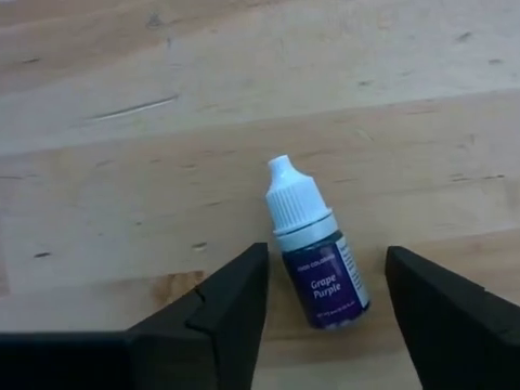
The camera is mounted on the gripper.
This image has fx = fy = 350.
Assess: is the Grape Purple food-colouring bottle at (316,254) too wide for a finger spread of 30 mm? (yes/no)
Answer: no
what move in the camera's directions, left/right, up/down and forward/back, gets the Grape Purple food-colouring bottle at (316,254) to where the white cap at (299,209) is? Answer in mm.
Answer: left by 4 mm, up by 11 mm, forward by 1 mm
